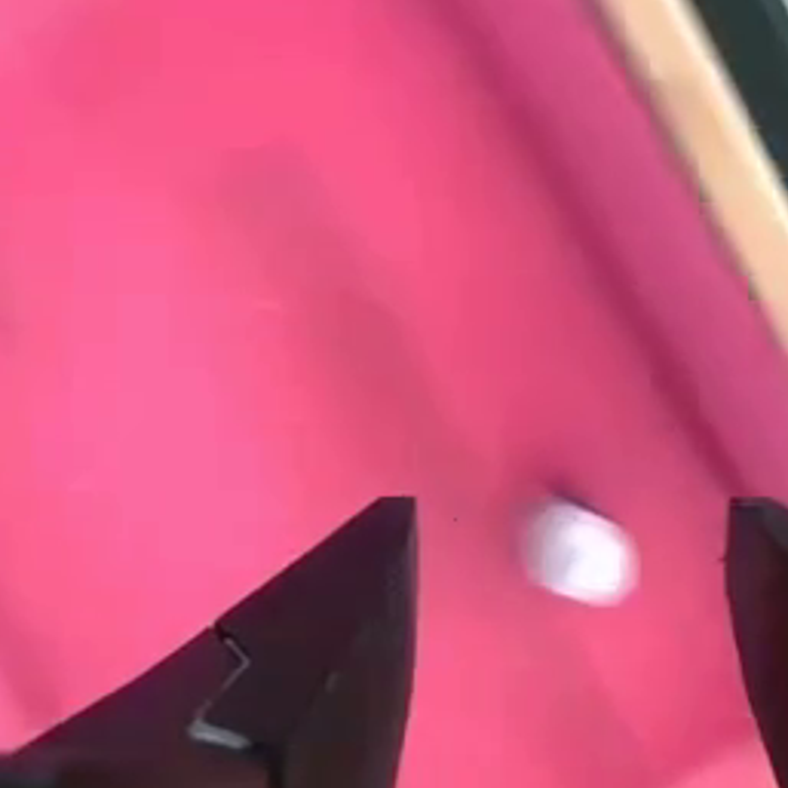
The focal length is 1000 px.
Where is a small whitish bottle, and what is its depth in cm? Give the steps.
Position in the image: (577, 550)
Edge pixels: (566, 595), (593, 514)
Span in pixels = sqrt((593 - 566)**2 + (595 - 514)**2) = 85 px
Actual span ~ 1.8 cm
Distance from the camera = focal length * actual span / span in pixels = 1000 * 1.8 / 85 = 21.2 cm
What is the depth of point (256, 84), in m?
0.225
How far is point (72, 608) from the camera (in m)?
0.227
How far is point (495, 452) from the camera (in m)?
0.236
